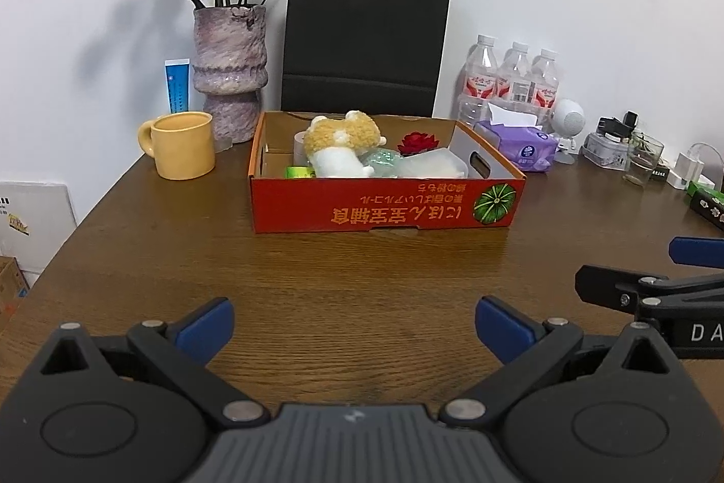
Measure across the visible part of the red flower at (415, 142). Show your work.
True size ~ 5.7 cm
Endpoints: (397, 148), (434, 137)
Apparent size = sqrt((434 - 397)**2 + (148 - 137)**2) = 39 px
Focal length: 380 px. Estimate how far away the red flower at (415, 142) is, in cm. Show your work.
Distance = focal length * true size / apparent size = 380 * 5.7 / 39 = 55.5 cm
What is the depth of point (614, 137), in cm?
74.3
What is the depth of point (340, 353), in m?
0.29
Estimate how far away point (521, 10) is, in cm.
65.0
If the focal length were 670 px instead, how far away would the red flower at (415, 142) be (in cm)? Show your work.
Distance = focal length * true size / apparent size = 670 * 5.7 / 39 = 97.9 cm
